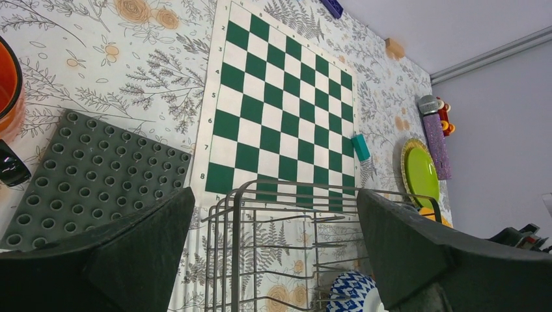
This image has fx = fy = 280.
If a cover slid in from the right edge of the image, would the teal block near <359, 143> be hidden after or before the orange cup?
Before.
Suppose the robot spins its wrist half a turn around the camera's viewing axis. Would the orange cup then appear left or right of the teal block near <359, 143>?
Right.
In a depth image where larger numbers mean farther from the camera, which would have the smaller value, the orange cup or the teal block near <359, 143>?
The orange cup.
